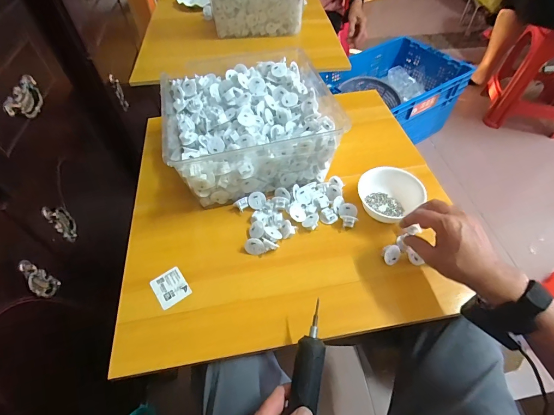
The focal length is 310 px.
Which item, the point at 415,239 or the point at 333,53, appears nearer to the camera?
the point at 415,239

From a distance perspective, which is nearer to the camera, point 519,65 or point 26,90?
point 26,90

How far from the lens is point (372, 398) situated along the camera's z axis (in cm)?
81.5

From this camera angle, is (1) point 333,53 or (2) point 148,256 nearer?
(2) point 148,256

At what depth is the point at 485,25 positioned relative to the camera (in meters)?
1.79

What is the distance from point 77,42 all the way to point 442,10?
2.37 meters

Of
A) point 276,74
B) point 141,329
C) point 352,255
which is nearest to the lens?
point 141,329

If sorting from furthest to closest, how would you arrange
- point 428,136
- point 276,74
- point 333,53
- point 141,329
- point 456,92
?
point 428,136
point 456,92
point 333,53
point 276,74
point 141,329

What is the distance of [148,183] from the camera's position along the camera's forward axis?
0.61m

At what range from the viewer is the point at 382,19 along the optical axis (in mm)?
2406

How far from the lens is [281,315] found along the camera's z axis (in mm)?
471

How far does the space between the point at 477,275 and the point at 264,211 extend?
13.42 inches

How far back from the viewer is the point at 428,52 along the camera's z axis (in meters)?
1.27

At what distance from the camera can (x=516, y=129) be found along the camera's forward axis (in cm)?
143.7

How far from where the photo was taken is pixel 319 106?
60.2 cm

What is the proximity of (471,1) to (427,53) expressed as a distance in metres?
0.92

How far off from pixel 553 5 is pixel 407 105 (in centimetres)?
74.2

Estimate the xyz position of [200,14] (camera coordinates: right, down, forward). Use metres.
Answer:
(-0.251, -0.633, 1.016)

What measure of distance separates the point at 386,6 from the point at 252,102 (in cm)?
234.2

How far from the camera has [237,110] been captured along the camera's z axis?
1.954ft

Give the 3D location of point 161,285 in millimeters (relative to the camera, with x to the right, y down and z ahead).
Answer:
(-186, 126, 501)

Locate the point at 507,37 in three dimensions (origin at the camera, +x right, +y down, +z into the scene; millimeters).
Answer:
(1036, -762, 1392)

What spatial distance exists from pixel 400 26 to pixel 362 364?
2.46m
